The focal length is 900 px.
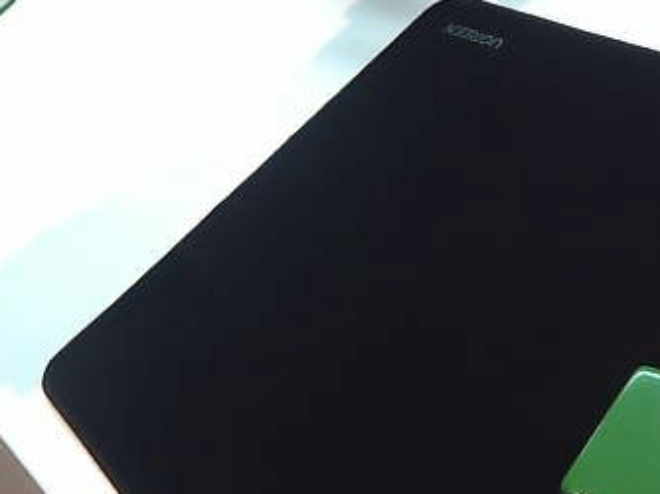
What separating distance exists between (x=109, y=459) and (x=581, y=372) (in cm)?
18.7

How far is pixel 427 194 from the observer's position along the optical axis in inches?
15.40

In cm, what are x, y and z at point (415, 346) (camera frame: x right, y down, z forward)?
(3.2, 3.8, 34.4)

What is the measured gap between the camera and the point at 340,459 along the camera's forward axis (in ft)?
1.064

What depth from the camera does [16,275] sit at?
1.554 ft

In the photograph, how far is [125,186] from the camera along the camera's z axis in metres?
0.487

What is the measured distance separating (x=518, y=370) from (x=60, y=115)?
1.190ft

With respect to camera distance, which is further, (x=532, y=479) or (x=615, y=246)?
(x=615, y=246)

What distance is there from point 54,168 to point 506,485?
341mm

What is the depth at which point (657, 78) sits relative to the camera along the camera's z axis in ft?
1.262

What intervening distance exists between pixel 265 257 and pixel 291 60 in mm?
146

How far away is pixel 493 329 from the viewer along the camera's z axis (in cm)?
33.5

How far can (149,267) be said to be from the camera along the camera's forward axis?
17.15 inches

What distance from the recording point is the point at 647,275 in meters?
0.327

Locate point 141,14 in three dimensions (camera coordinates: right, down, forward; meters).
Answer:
(-0.129, -0.160, 0.607)

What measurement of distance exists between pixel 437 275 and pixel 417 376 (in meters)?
0.046

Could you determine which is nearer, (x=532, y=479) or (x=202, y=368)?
(x=532, y=479)

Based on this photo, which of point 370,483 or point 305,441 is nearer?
point 370,483

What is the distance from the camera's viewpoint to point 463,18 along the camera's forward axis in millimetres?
459

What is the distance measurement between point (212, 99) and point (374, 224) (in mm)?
162

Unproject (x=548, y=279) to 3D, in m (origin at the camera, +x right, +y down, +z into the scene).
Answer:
(0.079, 0.012, 0.341)

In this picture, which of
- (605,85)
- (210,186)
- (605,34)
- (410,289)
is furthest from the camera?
(210,186)

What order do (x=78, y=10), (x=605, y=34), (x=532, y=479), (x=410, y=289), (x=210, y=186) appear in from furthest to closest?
1. (x=78, y=10)
2. (x=210, y=186)
3. (x=605, y=34)
4. (x=410, y=289)
5. (x=532, y=479)
